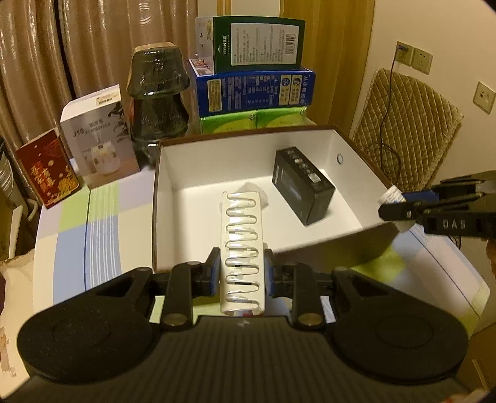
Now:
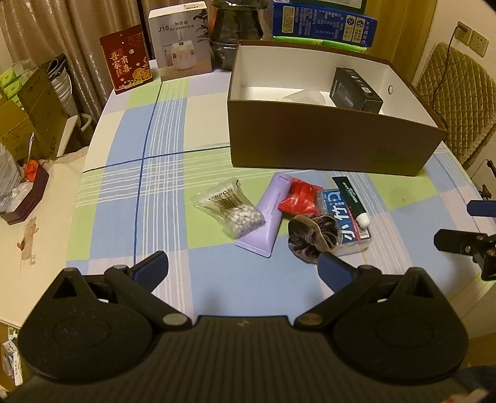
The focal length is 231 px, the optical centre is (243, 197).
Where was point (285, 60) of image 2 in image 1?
[217, 154]
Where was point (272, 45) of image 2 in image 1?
[198, 140]
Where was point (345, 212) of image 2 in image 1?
hidden
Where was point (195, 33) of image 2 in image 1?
[113, 133]
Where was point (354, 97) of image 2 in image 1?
[301, 190]
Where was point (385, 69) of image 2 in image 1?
[331, 135]
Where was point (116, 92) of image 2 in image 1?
[46, 207]
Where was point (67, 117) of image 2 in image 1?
[13, 207]
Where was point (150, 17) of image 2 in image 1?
[62, 120]
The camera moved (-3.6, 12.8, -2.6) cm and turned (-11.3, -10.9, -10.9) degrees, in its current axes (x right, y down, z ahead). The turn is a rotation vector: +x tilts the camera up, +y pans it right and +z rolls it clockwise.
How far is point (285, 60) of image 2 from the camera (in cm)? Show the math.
In image 1: (217, 154)
Lens distortion: too large to triangulate
Depth ≈ 41.5 cm
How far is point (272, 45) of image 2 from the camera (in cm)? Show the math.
In image 1: (198, 140)
Lens distortion: too large to triangulate
Depth ≈ 38.7 cm
